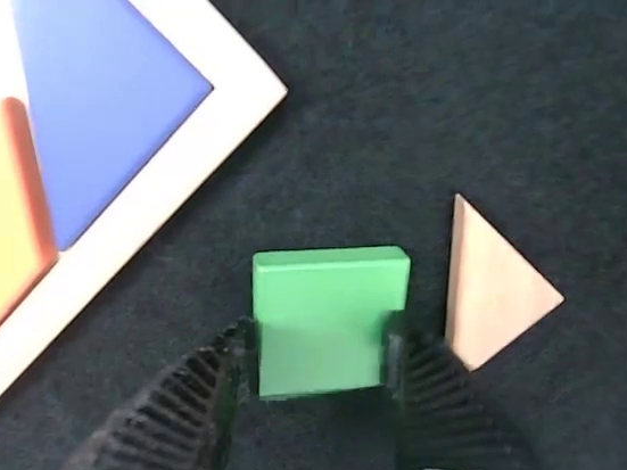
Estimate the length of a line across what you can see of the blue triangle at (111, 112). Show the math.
Physical size ≈ 3.8 cm
Opposite edges: (32, 126), (204, 97)
Size in pixels = √((204 - 32)² + (126 - 97)²) = 174 px
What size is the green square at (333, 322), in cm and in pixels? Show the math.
Physical size ≈ 3.8 cm
Opposite edges: (330, 250), (337, 391)
Size in pixels = √((337 - 330)² + (391 - 250)²) = 141 px
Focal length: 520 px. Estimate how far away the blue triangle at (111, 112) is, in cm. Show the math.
Distance from the camera = focal length × physical size / size in pixels = 520 × 3.8 / 174 = 11.4 cm
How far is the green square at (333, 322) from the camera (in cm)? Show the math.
Distance from the camera = focal length × physical size / size in pixels = 520 × 3.8 / 141 = 14.0 cm
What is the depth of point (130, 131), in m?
0.113
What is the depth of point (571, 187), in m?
0.123
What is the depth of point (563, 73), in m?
0.113
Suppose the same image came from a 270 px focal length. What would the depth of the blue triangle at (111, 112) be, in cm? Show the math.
Distance from the camera = focal length × physical size / size in pixels = 270 × 3.8 / 174 = 5.9 cm
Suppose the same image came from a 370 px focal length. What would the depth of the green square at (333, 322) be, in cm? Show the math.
Distance from the camera = focal length × physical size / size in pixels = 370 × 3.8 / 141 = 10.0 cm
